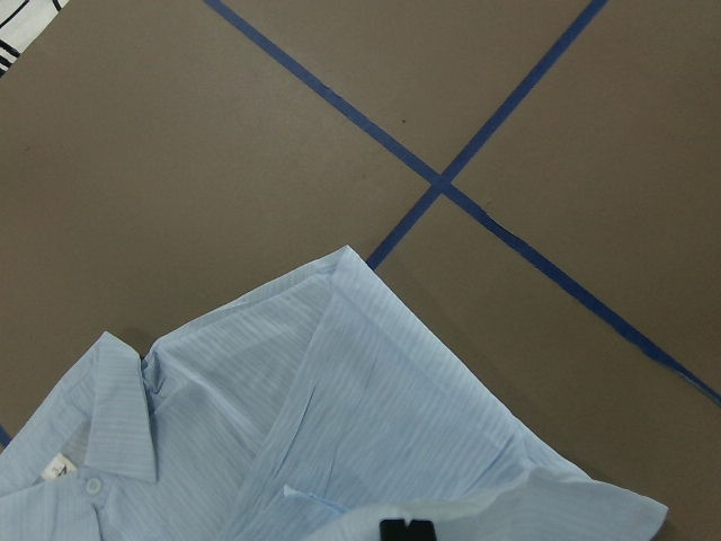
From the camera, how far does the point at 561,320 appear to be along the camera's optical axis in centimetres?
36.9

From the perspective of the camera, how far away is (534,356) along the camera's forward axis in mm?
368

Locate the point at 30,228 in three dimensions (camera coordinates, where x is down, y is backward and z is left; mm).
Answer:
(-36, -465, 296)

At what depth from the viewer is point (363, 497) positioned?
1.219 ft

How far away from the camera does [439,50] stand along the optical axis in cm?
42.1

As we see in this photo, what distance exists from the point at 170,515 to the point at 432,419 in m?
0.21

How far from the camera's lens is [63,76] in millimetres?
487

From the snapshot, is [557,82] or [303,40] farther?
[303,40]

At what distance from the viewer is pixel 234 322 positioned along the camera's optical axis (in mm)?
410

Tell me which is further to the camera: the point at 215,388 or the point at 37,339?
the point at 37,339

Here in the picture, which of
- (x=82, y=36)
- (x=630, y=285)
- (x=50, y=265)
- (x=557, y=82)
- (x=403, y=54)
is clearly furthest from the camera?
(x=82, y=36)

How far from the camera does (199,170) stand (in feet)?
1.45

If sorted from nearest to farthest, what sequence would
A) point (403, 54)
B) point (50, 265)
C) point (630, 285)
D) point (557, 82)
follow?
point (630, 285), point (557, 82), point (403, 54), point (50, 265)

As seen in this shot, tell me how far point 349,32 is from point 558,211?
227mm

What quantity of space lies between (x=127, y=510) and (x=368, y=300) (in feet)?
0.81

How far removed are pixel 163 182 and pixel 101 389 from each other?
179mm

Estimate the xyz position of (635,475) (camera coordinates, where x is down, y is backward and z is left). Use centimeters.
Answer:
(13.6, -34.3, -18.1)

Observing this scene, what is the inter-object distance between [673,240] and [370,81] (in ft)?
0.85

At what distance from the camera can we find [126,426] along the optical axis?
0.41 m

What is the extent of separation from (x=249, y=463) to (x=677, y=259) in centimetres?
34.0

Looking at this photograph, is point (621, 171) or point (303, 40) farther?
point (303, 40)

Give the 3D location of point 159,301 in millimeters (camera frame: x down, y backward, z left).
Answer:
(27, -429, 167)

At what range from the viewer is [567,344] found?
14.38 inches
